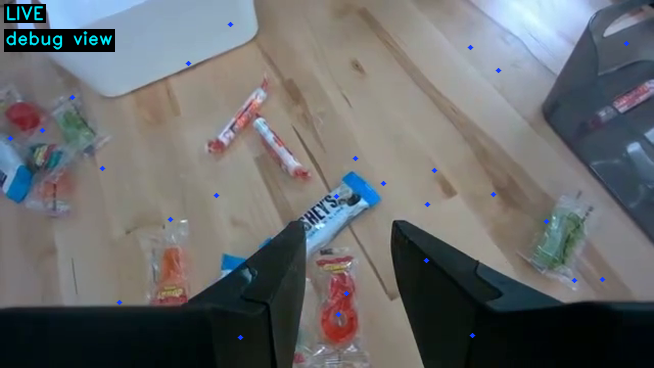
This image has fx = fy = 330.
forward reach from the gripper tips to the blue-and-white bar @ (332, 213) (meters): 0.129
